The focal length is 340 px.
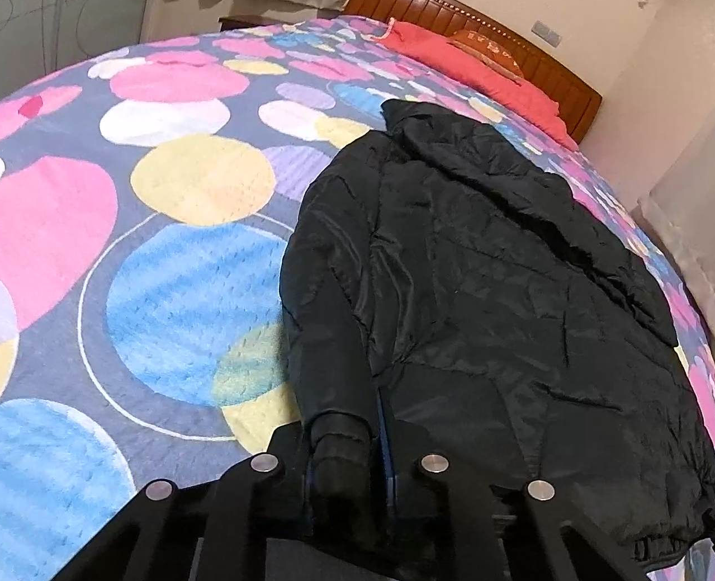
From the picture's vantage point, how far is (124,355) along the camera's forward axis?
0.403 ft

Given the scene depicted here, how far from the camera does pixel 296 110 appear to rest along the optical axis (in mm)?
343

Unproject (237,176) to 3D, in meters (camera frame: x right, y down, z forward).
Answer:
(-0.085, -0.083, 0.228)

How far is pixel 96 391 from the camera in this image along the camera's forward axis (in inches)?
4.24

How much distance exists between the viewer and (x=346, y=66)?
2.075ft

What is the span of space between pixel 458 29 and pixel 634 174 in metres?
1.130

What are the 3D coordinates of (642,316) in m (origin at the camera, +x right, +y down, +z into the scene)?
(0.382, 0.026, 0.345)

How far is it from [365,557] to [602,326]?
0.292m

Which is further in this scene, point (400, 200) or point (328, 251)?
point (400, 200)

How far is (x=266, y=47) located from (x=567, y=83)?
1731 mm

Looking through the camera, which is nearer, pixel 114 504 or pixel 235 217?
pixel 114 504

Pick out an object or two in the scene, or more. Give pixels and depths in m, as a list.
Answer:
- bed (72, 265): 0.135 m
- black jacket (508, 299): 0.234 m

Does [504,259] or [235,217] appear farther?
[504,259]

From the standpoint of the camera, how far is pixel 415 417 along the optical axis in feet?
0.484

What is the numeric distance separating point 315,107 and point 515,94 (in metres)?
1.274

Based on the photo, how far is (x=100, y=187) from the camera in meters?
0.174

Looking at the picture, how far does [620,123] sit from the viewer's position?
1.233 m

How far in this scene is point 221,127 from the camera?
0.267m
